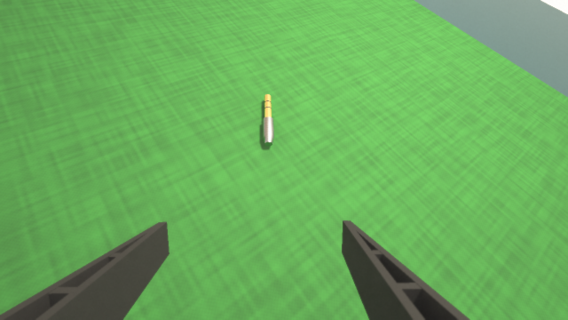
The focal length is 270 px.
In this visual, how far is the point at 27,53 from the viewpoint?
23.2 cm

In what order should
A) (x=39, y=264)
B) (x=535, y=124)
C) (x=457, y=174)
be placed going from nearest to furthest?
(x=39, y=264) < (x=457, y=174) < (x=535, y=124)

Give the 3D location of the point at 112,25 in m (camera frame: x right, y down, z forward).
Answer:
(-0.175, -0.137, 0.273)

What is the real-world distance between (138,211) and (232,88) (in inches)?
5.30

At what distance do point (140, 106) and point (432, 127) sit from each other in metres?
0.271

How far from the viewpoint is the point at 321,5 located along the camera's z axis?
0.376 m

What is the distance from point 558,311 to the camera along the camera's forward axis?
0.182 m

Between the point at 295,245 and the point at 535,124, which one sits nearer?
the point at 295,245

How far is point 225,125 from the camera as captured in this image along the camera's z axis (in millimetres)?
224

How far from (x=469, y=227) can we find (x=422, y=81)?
0.582 ft

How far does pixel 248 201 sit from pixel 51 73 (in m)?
0.201

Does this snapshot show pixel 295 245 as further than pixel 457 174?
No

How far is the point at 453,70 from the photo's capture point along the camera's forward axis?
1.107ft

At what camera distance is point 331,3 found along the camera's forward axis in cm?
38.6

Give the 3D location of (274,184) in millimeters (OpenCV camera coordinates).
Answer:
(-7, 18, 200)

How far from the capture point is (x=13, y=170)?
0.173 meters

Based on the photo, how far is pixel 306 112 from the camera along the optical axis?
24.9 cm

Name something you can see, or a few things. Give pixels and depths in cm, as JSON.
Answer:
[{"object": "plug", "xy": [268, 122], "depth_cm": 22.2}]
